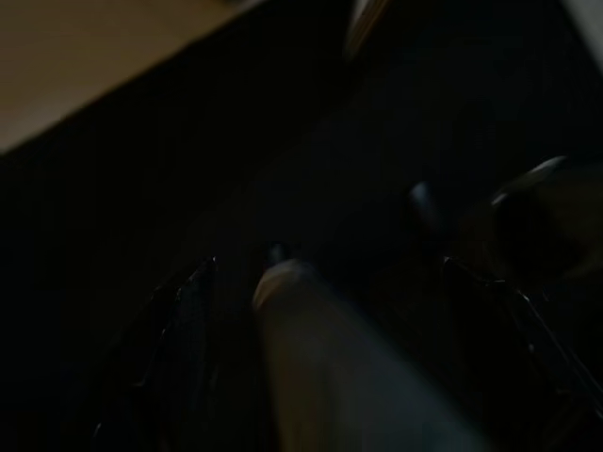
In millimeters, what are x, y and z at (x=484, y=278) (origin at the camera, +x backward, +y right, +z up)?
(-89, 43, -12)

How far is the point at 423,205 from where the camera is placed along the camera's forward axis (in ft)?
2.211

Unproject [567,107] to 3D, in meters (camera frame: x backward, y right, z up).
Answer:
(-0.744, 0.524, 0.239)

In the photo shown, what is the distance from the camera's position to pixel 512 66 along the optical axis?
740 millimetres

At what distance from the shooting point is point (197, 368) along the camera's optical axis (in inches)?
3.46

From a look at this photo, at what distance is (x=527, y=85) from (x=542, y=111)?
0.197 ft

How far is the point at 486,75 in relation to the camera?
736 mm

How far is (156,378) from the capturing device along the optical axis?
6.7 centimetres

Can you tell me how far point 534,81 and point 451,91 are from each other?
0.568 ft

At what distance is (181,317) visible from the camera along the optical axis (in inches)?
3.20

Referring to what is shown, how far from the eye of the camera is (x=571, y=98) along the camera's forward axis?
2.445 ft

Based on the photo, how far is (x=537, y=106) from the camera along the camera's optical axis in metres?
0.741

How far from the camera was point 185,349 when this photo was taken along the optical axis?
81 mm

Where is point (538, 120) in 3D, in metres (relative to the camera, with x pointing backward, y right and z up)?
(-0.740, 0.463, 0.213)

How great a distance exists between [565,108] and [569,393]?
0.872m
